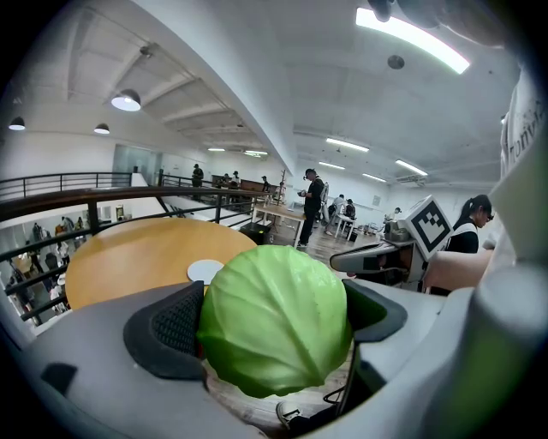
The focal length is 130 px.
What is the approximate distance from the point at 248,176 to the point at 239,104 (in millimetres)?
5666

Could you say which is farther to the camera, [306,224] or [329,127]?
[329,127]

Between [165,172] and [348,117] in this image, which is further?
[165,172]

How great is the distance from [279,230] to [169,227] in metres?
3.392

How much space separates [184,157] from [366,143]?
888.0 cm

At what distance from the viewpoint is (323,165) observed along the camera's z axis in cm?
639.3

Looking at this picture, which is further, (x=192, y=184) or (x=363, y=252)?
(x=192, y=184)

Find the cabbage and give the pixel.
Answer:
[275,330]

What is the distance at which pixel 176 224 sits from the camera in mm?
824

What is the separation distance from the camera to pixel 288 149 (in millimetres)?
4564

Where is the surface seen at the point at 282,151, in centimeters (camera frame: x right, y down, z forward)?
(23.3, -205.1, 367.5)

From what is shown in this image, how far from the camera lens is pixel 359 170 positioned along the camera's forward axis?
5.769 metres

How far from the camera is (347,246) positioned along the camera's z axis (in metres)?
3.697

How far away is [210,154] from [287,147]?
216.06 inches

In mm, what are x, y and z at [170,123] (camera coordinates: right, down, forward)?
(-5003, -4580, 4388)

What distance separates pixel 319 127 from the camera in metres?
3.897

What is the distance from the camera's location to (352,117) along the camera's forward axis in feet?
9.254

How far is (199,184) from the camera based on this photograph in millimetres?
5110
